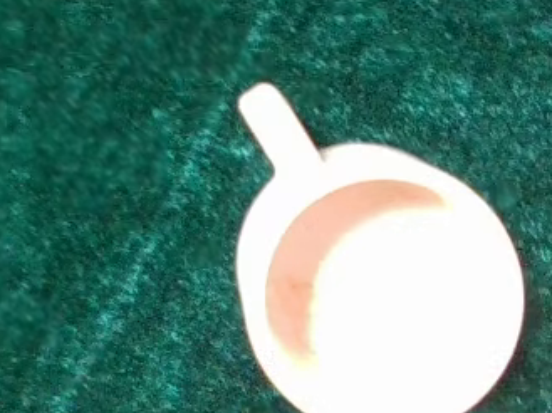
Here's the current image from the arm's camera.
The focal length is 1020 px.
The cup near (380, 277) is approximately 2.3 inches in width.
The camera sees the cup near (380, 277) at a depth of 9.2 inches.
